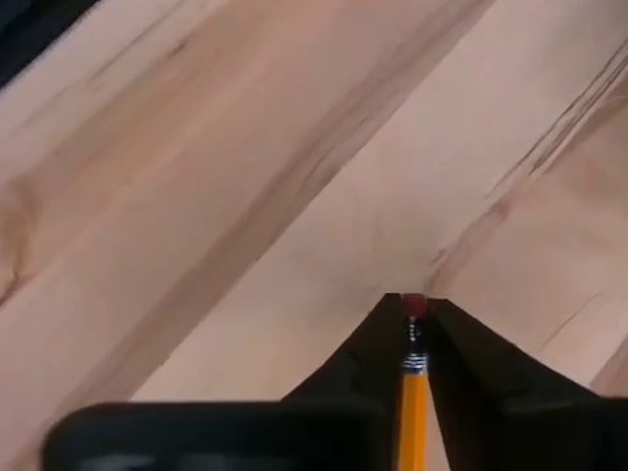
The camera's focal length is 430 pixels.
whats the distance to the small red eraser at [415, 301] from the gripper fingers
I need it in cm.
Something like 0.9 cm.

